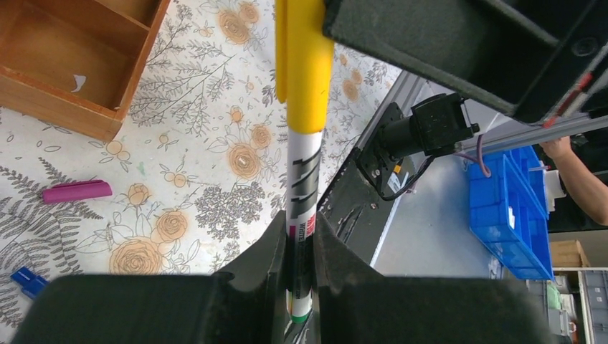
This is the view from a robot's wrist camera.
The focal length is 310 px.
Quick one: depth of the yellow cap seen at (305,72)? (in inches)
About 3.0 inches.
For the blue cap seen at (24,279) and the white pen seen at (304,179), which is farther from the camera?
The blue cap.
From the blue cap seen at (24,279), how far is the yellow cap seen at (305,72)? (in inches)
About 9.5 inches.
